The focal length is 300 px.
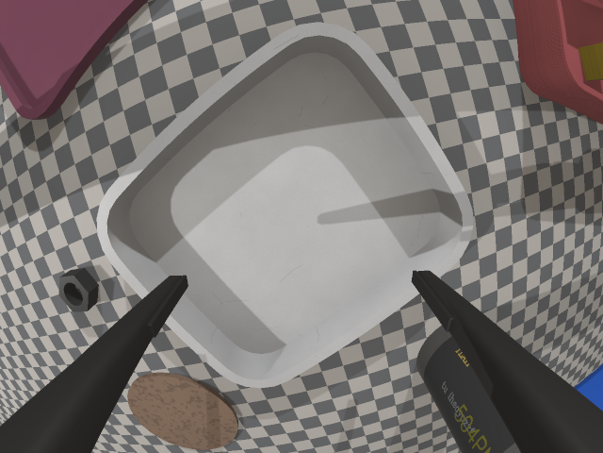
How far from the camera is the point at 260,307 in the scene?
172 millimetres

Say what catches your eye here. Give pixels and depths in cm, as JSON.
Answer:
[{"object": "tray", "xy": [288, 207], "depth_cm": 15.8}, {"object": "block", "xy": [593, 61], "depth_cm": 12.6}, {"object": "coaster", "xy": [182, 411], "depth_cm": 19.3}, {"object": "nut", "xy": [73, 293], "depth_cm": 16.3}]

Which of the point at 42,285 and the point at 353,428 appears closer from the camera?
the point at 42,285

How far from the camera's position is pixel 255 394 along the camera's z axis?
19.4 centimetres

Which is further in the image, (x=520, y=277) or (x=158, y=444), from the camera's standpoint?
(x=158, y=444)

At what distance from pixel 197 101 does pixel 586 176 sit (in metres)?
0.277

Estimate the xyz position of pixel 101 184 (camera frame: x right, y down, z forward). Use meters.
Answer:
(-0.120, -0.025, 0.153)

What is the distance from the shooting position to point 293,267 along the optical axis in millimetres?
167

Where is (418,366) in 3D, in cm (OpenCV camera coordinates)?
(8.3, 9.9, 18.8)

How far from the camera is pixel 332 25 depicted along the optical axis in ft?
0.371

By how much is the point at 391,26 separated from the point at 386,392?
0.799 feet

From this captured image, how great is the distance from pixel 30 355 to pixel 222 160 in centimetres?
26.4

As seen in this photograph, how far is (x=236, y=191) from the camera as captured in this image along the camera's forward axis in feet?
0.508

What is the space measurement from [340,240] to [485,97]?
0.412ft

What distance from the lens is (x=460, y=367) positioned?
147 millimetres

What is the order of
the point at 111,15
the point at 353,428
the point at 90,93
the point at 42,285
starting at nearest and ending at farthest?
the point at 111,15 < the point at 90,93 < the point at 42,285 < the point at 353,428

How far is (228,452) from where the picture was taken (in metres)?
0.213

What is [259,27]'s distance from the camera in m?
0.136
